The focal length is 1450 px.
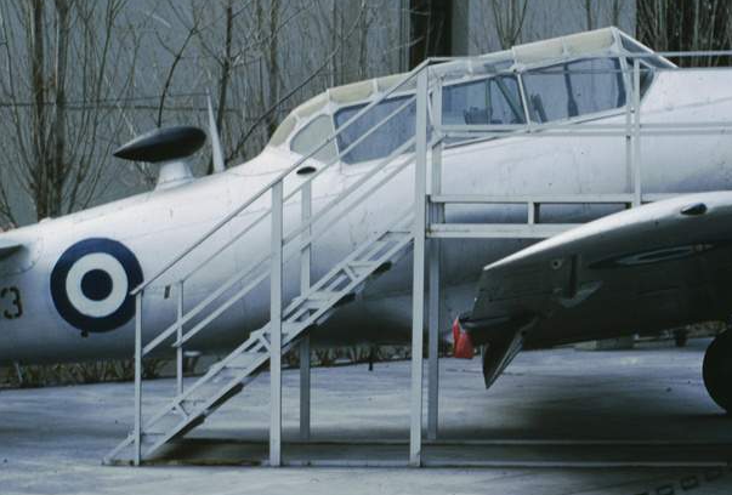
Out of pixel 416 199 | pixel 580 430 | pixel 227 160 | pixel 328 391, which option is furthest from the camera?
pixel 227 160

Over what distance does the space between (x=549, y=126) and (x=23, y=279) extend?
4.28 metres

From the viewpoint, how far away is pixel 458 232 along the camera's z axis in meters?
10.5

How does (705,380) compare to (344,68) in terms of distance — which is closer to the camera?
(705,380)

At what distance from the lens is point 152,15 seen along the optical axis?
20588 mm

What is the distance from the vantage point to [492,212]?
442 inches

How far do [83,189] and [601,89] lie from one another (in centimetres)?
1015

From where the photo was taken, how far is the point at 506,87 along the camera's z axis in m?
11.3

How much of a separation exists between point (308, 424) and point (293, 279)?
1.21m

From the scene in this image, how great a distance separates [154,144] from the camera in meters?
11.6

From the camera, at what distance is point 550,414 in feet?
46.0

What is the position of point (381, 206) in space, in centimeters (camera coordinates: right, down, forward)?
(12, -32, 1147)

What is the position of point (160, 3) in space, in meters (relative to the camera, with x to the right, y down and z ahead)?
(-3.12, -3.72, 21.93)

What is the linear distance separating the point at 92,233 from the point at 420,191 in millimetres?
2898

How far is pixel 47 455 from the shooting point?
11395mm

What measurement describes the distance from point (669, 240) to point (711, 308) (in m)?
2.17

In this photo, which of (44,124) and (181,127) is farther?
(44,124)

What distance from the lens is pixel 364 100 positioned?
11743 mm

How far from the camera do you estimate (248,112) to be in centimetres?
2077

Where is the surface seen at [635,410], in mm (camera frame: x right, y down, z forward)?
(2617, 1583, 14174)

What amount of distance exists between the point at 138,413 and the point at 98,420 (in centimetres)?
340

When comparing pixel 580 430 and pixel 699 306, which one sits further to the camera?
pixel 580 430

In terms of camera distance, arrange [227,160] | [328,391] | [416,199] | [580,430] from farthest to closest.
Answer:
[227,160] > [328,391] > [580,430] > [416,199]
